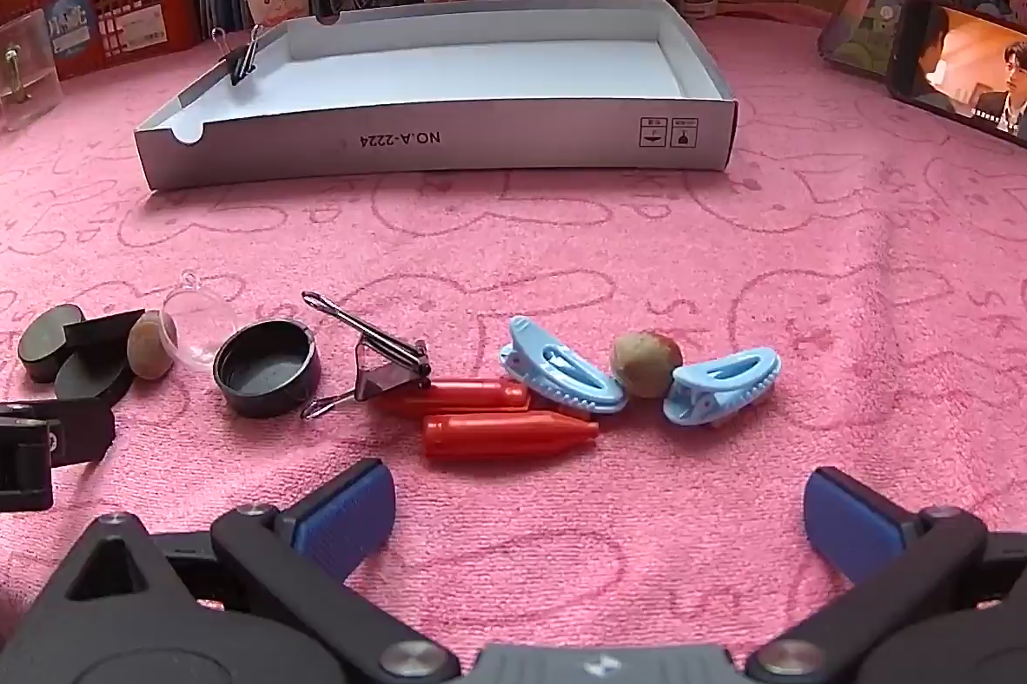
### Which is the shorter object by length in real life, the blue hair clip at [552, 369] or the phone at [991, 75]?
the blue hair clip

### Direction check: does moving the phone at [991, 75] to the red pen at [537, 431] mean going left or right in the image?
left

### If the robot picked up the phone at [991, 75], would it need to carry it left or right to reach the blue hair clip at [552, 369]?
left

